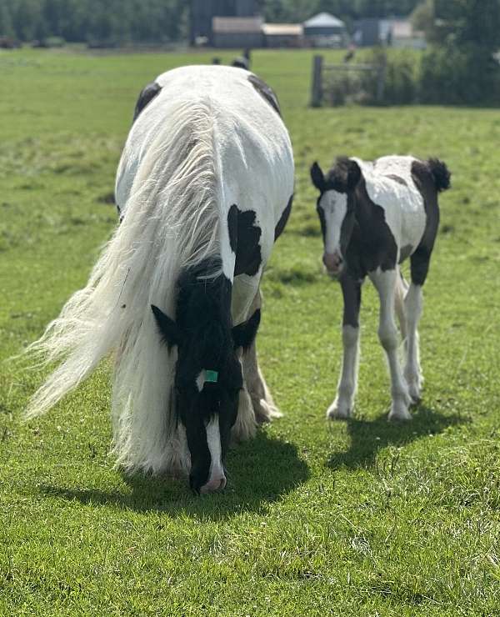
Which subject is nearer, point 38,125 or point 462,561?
point 462,561

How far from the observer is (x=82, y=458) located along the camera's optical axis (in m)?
5.50

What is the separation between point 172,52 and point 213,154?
230 feet

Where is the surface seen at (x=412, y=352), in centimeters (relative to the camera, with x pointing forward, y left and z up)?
(753, -138, -37)

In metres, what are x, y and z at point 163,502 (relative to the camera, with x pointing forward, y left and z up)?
(4.86, 0.47, -1.06)

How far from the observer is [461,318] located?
9695 millimetres

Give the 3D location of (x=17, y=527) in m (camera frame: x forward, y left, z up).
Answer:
(4.40, 1.15, -1.09)

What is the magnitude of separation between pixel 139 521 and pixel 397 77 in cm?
3156

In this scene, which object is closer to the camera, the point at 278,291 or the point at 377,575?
the point at 377,575

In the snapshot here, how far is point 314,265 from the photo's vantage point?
1142cm

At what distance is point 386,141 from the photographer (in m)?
20.6

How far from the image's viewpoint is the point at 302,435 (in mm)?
6277

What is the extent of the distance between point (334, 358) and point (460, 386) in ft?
4.18

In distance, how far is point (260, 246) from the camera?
579 centimetres

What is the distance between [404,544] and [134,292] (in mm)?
1940

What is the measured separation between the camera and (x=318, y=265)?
11445 millimetres

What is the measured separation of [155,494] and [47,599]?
125 cm

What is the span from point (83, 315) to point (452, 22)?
3567 centimetres

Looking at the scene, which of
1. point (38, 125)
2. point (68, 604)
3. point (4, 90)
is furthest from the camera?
point (4, 90)

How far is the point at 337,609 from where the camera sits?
372 centimetres

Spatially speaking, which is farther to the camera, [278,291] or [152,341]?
[278,291]

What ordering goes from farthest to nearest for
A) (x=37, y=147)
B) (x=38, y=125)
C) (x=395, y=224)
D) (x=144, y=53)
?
(x=144, y=53)
(x=38, y=125)
(x=37, y=147)
(x=395, y=224)

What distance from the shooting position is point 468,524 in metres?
4.48
